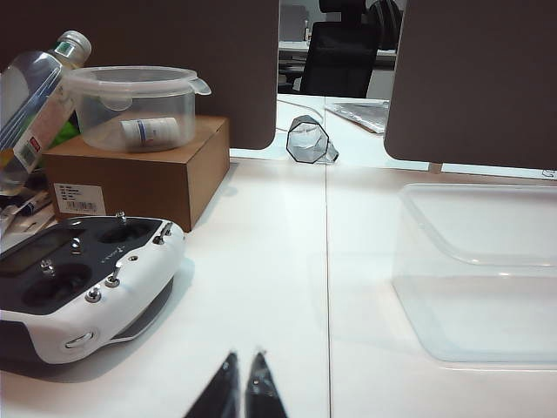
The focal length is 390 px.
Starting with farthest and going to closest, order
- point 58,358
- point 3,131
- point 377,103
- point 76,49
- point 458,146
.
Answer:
1. point 377,103
2. point 458,146
3. point 76,49
4. point 3,131
5. point 58,358

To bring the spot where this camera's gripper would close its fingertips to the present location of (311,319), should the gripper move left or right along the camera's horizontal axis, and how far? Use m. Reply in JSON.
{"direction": "right", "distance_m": 0.032}

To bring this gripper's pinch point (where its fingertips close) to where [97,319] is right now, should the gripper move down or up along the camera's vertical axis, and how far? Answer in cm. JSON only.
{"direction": "down", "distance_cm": 3.7}

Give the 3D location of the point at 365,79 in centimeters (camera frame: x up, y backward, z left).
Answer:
(63.3, -192.2, -38.4)

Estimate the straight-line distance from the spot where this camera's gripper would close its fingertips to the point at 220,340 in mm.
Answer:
245

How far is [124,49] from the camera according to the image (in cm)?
63.1

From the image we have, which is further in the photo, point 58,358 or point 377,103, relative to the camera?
point 377,103

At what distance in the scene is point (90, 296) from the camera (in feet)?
0.910

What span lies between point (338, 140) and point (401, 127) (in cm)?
20.9

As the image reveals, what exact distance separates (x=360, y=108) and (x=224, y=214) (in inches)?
28.96

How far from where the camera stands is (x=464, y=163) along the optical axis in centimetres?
70.2

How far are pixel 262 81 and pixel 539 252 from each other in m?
0.482

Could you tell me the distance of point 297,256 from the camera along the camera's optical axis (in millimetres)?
446

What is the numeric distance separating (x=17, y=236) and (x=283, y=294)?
1.045ft

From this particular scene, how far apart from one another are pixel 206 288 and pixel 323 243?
156 mm

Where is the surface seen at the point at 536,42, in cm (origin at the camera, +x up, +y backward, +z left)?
(25.5, -60.1, -38.1)

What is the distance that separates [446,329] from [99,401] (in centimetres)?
28.3

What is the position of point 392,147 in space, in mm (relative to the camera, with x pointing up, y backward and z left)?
(110, -699, -189)

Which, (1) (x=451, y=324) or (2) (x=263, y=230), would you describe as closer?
(1) (x=451, y=324)

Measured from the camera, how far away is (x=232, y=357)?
31.1 centimetres

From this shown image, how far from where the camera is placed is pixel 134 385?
0.284m

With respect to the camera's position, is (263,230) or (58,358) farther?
(263,230)

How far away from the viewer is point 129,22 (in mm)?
613

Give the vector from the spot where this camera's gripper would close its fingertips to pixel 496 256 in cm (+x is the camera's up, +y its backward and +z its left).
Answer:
(0.6, -17.5, -15.2)

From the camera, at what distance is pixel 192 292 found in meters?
0.380

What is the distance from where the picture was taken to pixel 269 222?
0.514 m

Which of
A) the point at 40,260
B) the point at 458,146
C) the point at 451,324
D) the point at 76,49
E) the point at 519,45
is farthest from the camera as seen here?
the point at 458,146
